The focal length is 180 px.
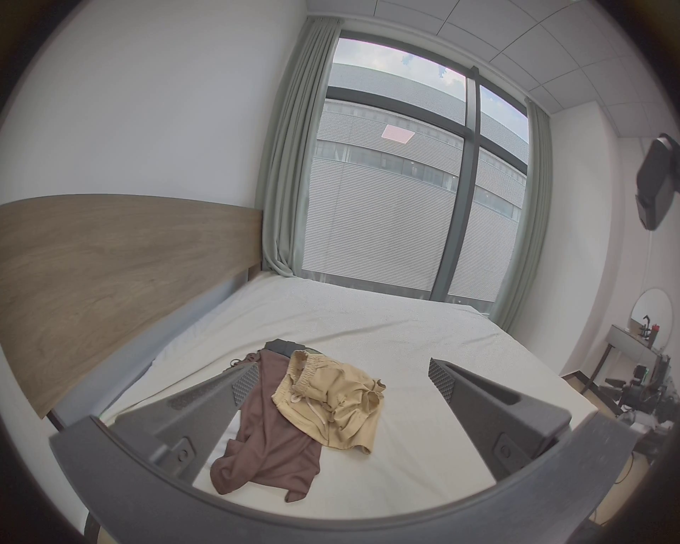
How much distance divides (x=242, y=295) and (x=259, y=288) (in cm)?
15.0

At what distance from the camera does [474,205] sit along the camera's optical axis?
4.560 feet

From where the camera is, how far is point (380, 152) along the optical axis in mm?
1341

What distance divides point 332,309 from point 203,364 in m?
0.699

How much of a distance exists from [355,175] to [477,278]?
4.914 feet

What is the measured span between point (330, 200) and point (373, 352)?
1.164m

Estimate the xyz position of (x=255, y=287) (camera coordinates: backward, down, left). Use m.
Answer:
(-1.088, 0.096, 0.522)

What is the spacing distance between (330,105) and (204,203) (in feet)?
4.445

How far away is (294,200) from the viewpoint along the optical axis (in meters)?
1.253

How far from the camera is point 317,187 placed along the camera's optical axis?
4.535ft

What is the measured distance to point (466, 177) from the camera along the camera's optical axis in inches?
52.67

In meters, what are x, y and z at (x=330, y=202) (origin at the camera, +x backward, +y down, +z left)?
(-1.419, -0.563, 0.075)

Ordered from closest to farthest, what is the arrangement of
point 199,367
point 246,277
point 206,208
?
point 199,367, point 206,208, point 246,277

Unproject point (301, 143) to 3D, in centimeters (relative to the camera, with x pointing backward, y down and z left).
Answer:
(-114.1, -92.7, 27.3)

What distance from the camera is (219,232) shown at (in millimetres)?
783

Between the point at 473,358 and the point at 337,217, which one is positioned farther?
the point at 337,217

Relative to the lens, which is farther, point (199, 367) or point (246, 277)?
point (246, 277)

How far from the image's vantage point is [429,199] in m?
1.472

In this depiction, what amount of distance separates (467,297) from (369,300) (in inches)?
43.25

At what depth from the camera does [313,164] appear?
133.3 cm

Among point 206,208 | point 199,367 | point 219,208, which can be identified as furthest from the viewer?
point 219,208

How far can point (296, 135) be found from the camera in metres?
1.114

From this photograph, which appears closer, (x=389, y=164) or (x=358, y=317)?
(x=358, y=317)
